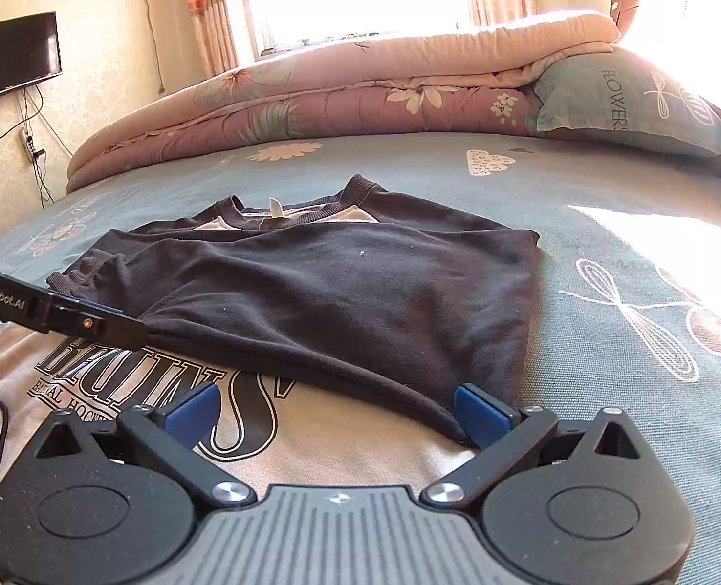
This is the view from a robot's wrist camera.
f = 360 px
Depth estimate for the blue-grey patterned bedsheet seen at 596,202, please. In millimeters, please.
319 millimeters

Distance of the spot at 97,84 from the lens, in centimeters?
150.7 centimeters

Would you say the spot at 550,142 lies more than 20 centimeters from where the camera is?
yes

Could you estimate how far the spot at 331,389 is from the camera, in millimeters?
159 millimeters

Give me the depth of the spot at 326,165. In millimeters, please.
520 millimeters

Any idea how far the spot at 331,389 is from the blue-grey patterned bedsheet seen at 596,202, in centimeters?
33.9 centimeters

